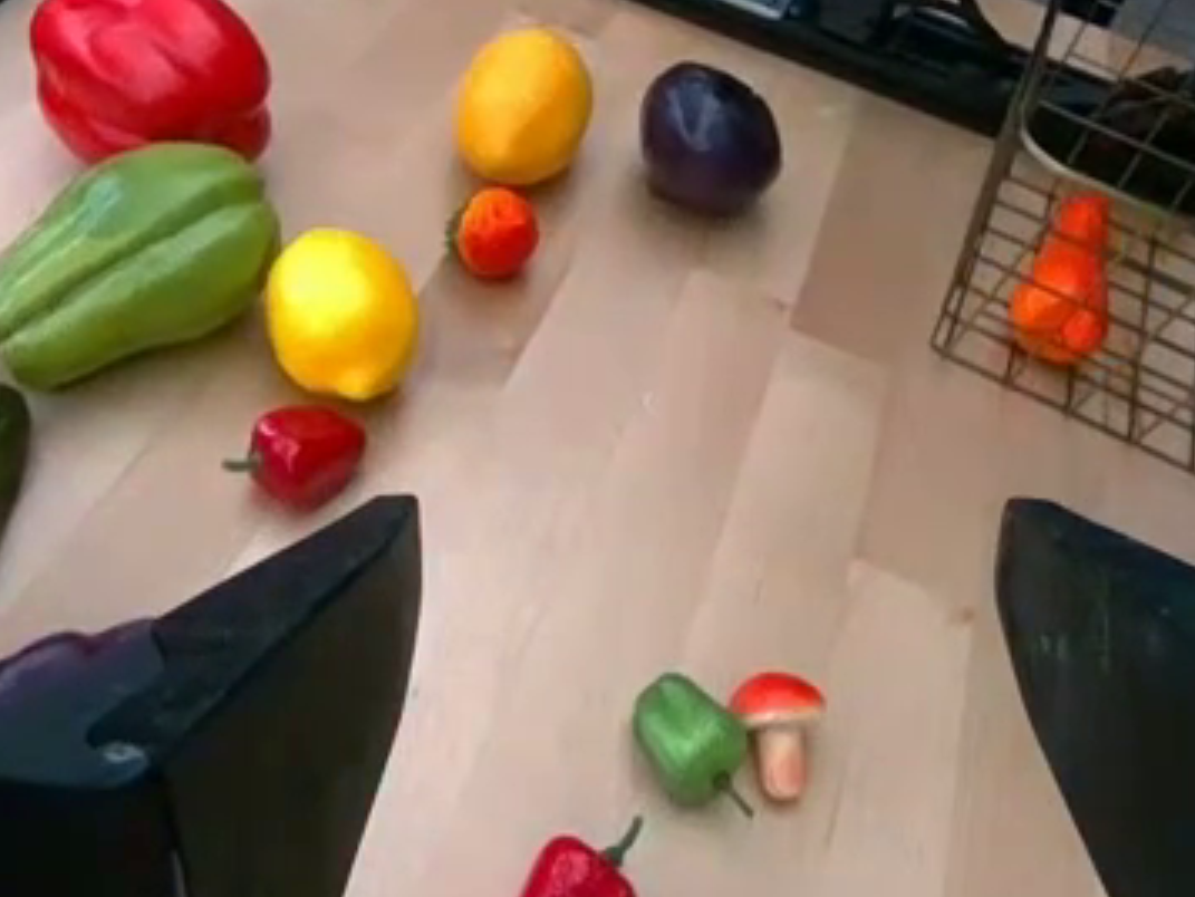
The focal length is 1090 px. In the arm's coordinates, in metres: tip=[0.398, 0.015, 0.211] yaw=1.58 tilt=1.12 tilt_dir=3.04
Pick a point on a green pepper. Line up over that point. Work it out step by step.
Green pepper: at (128, 252)
Going straight down, the gripper lands: below the image
Gap right in the image ≈ -0.135 m
Gap up in the image ≈ 0.205 m
Image right, in the arm's axes = (cos(yaw), sin(yaw)) = (cos(1.58), sin(1.58)) = (-0.009, 1.000)
Image up, in the arm's axes = (-sin(yaw), cos(yaw)) = (-1.000, -0.009)
Move = gap right * image right + gap up * image up = -0.135 * (-0.009, 1.000) + 0.205 * (-1.000, -0.009) = (-0.204, -0.137) m
New position = tip + move = (0.398, 0.015) + (-0.204, -0.137) = (0.194, -0.122) m
Length of the move = sqrt((-0.204)^2 + (-0.137)^2) = 0.246 m
Already lined up (within 0.02 m)? 0.246 >= 0.02, so no
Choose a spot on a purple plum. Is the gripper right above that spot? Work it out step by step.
Purple plum: at (711, 135)
Going straight down, the gripper lands: below the image
Gap right in the image ≈ 0.067 m
Gap up in the image ≈ 0.325 m
Image right, in the arm's axes = (cos(yaw), sin(yaw)) = (cos(1.58), sin(1.58)) = (-0.009, 1.000)
Image up, in the arm's axes = (-sin(yaw), cos(yaw)) = (-1.000, -0.009)
Move = gap right * image right + gap up * image up = 0.067 * (-0.009, 1.000) + 0.325 * (-1.000, -0.009) = (-0.326, 0.064) m
New position = tip + move = (0.398, 0.015) + (-0.326, 0.064) = (0.072, 0.079) m
Length of the move = sqrt((-0.326)^2 + 0.064^2) = 0.332 m
Lined up (within 0.02 m)? 0.332 >= 0.02, so no
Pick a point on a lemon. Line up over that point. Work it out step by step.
Lemon: at (339, 309)
Going straight down, the gripper lands: below the image
Gap right in the image ≈ -0.066 m
Gap up in the image ≈ 0.197 m
Image right, in the arm's axes = (cos(yaw), sin(yaw)) = (cos(1.58), sin(1.58)) = (-0.009, 1.000)
Image up, in the arm's axes = (-sin(yaw), cos(yaw)) = (-1.000, -0.009)
Move = gap right * image right + gap up * image up = -0.066 * (-0.009, 1.000) + 0.197 * (-1.000, -0.009) = (-0.196, -0.068) m
New position = tip + move = (0.398, 0.015) + (-0.196, -0.068) = (0.202, -0.053) m
Length of the move = sqrt((-0.196)^2 + (-0.068)^2) = 0.207 m
Already lined up (within 0.02 m)? 0.207 >= 0.02, so no
